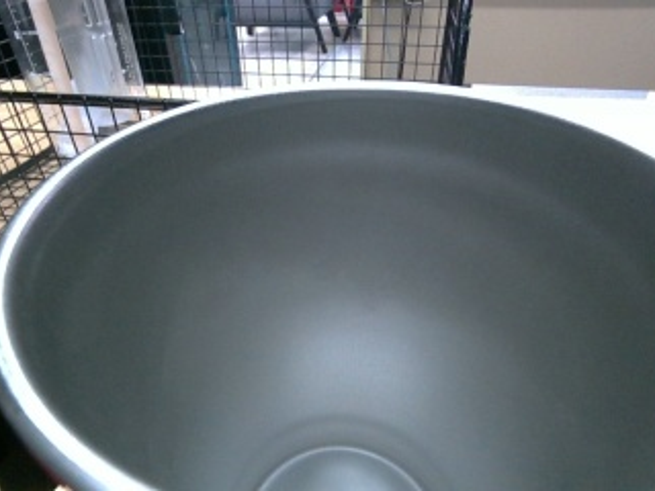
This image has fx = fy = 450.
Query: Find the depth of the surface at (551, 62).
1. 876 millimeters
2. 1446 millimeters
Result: 2.
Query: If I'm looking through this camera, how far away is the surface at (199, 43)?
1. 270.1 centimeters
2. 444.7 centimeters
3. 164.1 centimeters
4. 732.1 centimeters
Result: 3.
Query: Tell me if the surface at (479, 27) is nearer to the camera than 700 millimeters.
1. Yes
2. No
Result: 2.
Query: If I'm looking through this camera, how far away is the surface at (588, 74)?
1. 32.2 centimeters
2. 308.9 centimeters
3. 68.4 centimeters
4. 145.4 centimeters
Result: 4.
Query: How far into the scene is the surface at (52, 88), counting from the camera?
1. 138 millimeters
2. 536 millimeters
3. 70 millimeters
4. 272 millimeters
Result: 4.
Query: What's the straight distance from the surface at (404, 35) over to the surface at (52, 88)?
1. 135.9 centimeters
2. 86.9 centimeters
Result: 1.
